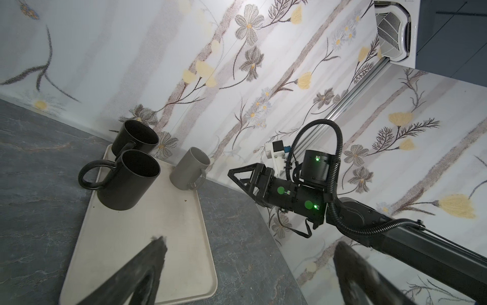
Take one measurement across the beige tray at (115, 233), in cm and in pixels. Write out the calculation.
True size ~ 26.7 cm
Edges: (80, 232), (206, 231)
Apparent size = sqrt((206 - 80)**2 + (232 - 231)**2) = 126 px
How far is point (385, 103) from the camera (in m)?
0.78
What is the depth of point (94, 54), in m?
0.41
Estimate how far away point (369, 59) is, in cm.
82.6
